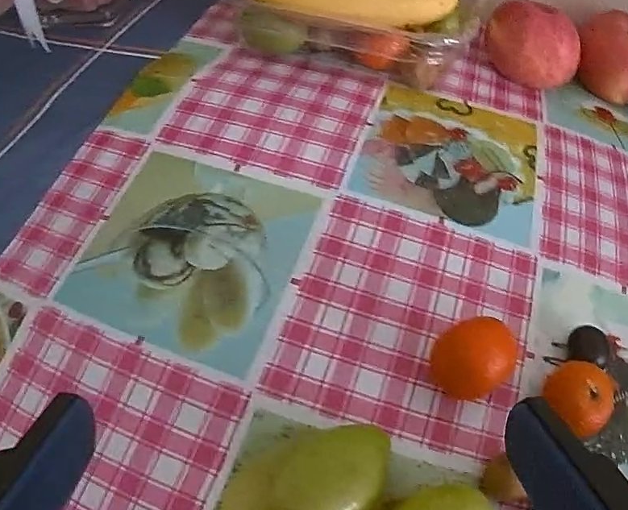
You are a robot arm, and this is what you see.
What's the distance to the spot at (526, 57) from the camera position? 33.0 centimeters.
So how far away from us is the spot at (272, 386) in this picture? Maybe 22.2 centimeters.
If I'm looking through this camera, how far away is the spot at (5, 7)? The depth is 30.3 centimeters.
